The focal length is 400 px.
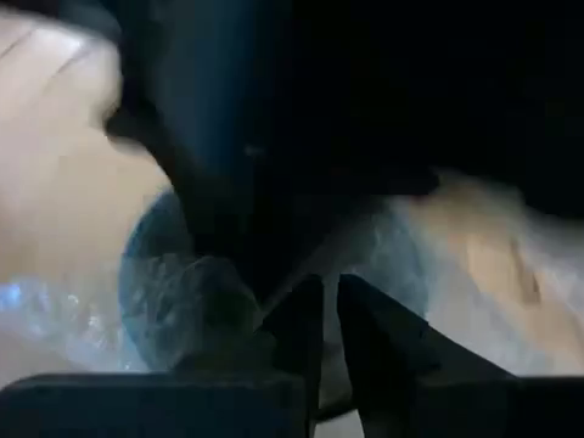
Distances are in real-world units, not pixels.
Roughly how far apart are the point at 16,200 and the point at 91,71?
14.0 centimetres

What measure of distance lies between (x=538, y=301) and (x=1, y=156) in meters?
0.367

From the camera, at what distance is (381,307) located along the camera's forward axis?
0.083 metres

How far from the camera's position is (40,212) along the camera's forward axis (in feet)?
0.778

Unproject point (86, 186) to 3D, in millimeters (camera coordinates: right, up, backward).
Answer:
(-132, 21, -254)

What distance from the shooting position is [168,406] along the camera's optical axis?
35 millimetres

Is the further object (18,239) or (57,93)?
(57,93)

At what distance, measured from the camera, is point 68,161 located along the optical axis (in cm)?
26.4

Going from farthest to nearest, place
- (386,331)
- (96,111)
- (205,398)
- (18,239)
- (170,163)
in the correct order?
(96,111) → (18,239) → (170,163) → (386,331) → (205,398)

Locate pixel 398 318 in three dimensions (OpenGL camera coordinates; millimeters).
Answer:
(21, -20, -77)

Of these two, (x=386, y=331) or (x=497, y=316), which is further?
(x=497, y=316)

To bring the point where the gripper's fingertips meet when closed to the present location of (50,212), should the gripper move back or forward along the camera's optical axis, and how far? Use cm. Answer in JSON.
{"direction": "forward", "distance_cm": 12.9}

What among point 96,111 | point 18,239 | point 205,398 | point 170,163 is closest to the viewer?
point 205,398

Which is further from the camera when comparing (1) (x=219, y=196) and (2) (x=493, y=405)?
(1) (x=219, y=196)

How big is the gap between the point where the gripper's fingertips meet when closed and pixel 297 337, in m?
0.042

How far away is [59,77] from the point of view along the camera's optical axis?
1.026 ft

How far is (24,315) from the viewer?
20.0cm

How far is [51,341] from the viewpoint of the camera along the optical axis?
0.195 m

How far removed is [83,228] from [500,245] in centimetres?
28.2

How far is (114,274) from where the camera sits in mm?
222

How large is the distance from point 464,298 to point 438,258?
0.101 feet

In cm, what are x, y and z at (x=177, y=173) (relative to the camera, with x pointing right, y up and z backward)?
(-3.3, 1.3, -11.3)

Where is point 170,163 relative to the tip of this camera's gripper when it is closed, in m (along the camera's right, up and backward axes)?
(-0.045, 0.036, -0.003)

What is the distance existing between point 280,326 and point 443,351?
0.028m

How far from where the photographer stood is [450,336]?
0.236 meters

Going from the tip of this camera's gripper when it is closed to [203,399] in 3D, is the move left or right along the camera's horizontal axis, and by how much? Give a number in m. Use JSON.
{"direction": "left", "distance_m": 0.019}

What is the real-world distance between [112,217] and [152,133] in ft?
0.503
